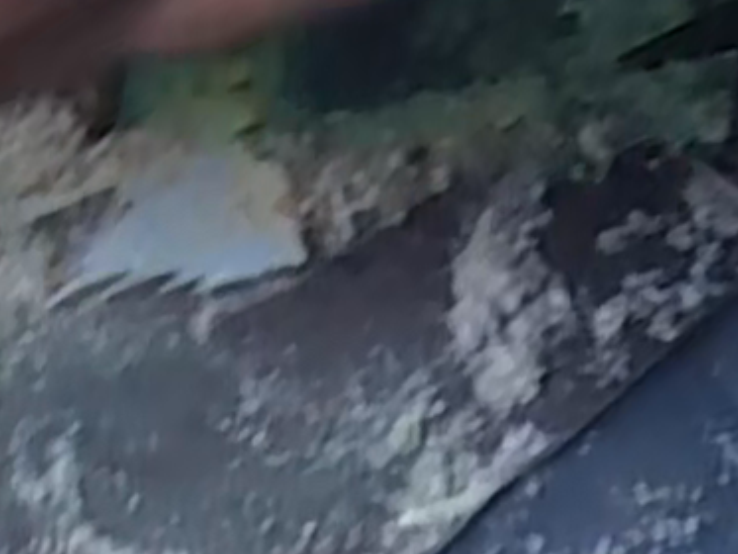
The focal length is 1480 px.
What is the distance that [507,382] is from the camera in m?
0.538

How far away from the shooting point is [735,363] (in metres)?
0.542

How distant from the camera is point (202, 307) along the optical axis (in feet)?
1.747

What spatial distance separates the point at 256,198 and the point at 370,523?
12.5 cm

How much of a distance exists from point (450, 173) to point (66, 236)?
0.474ft

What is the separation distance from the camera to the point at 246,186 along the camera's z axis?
548 millimetres

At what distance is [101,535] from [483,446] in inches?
5.37

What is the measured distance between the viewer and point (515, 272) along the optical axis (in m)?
0.553

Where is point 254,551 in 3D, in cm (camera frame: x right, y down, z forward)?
(-4.0, 9.3, 50.3)

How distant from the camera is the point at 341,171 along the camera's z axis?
0.554 metres

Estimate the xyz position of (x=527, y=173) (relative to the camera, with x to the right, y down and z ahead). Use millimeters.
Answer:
(57, -39, 570)

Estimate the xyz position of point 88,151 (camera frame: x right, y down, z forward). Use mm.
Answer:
(-104, -47, 539)

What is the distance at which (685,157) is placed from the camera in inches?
22.49

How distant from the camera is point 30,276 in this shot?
52.7 cm

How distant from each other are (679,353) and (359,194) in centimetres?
12.4

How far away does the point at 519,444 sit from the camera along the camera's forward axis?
1.743 feet
